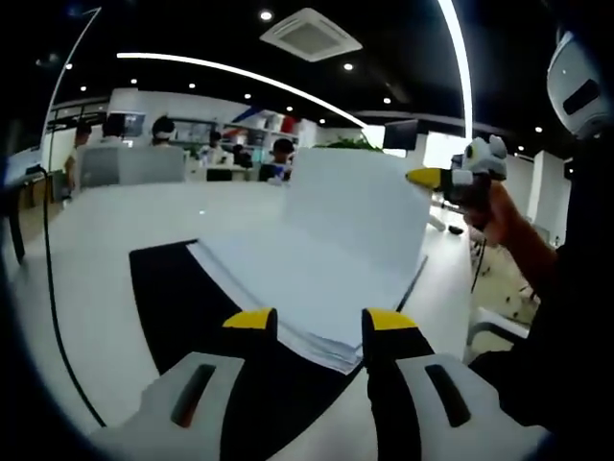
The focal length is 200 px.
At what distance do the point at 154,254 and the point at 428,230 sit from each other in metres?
0.79

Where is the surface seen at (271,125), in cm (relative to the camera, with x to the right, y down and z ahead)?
(-125.1, -280.9, 517.6)

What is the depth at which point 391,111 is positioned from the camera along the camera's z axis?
4606 millimetres

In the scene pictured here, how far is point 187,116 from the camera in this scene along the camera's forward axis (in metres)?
3.61

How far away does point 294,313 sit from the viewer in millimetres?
191

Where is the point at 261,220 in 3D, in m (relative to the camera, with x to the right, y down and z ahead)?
(-0.131, -0.011, 0.474)

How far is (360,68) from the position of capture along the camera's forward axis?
9.405ft

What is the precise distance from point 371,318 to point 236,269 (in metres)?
0.20

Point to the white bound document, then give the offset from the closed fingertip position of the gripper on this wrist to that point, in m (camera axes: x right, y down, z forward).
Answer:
(297,288), offset (-0.019, 0.025, 0.109)

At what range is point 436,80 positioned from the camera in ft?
8.01

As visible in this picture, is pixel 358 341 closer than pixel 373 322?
No

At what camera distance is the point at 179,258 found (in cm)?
24.0

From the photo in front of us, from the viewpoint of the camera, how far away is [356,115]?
5.23 meters

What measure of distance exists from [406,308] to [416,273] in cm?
11.8

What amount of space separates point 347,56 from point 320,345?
12.423ft

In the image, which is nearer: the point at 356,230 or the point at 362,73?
the point at 356,230

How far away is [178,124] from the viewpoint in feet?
11.42

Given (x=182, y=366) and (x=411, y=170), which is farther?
(x=411, y=170)
